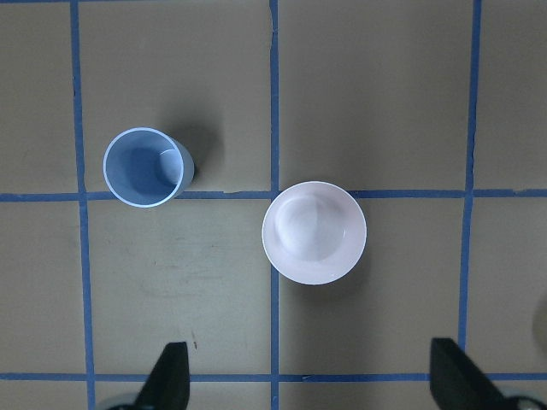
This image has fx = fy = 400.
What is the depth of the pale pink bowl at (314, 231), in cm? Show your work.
True size ≈ 12.0 cm
Opposite edges: (261, 233), (367, 233)
Size in pixels = 367 − 261 = 106 px
Depth = focal length × true size ÷ size in pixels = 400 × 12.0 ÷ 106 = 45.3 cm
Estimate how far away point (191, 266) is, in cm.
50.0
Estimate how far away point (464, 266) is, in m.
0.497
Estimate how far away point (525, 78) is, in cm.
47.6
